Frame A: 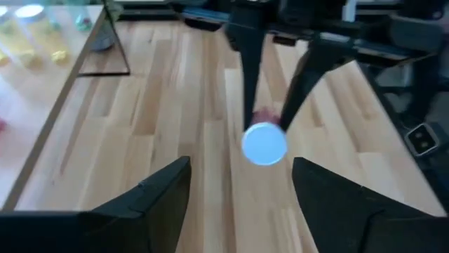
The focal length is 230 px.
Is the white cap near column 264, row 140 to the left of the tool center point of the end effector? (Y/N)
N
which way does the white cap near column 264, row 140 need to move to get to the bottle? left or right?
left
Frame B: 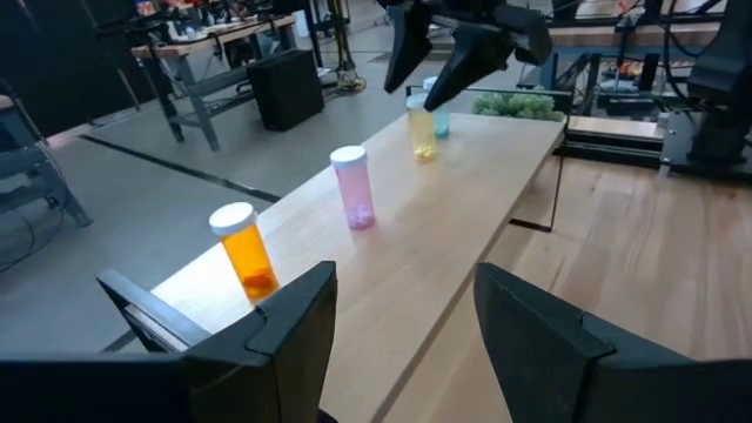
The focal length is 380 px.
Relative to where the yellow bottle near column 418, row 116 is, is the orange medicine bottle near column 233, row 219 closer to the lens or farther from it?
closer
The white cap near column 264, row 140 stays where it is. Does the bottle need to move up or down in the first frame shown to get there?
down
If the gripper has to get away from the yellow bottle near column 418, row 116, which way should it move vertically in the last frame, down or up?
down
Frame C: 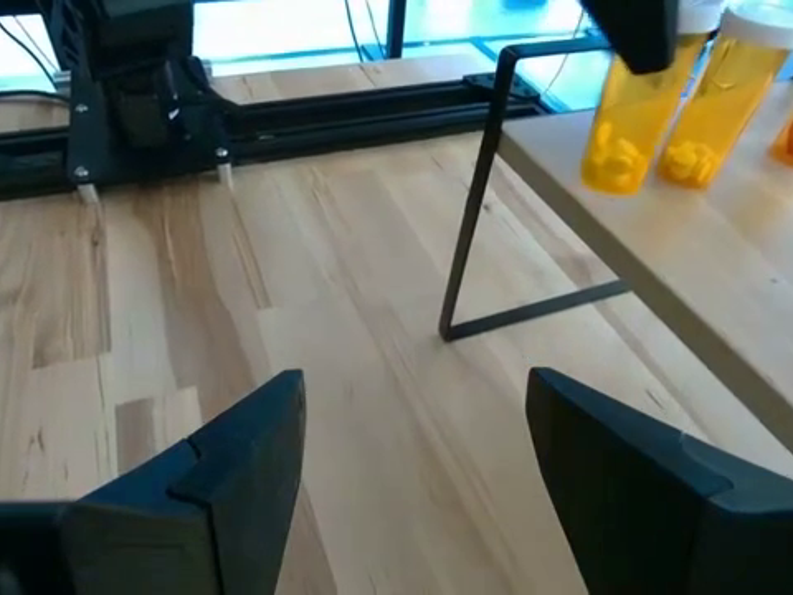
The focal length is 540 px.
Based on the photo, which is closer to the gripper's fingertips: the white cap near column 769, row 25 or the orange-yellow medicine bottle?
orange-yellow medicine bottle
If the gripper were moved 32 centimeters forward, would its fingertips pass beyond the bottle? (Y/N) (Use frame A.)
Y
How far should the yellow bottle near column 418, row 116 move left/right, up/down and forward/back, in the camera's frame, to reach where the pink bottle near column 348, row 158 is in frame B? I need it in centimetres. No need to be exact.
left by 6, down by 5 and back by 8
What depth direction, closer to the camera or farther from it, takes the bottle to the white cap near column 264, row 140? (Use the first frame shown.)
closer
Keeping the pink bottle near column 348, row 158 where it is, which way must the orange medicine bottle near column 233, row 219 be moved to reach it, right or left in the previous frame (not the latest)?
right
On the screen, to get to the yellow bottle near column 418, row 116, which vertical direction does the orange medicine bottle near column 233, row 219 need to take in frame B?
up
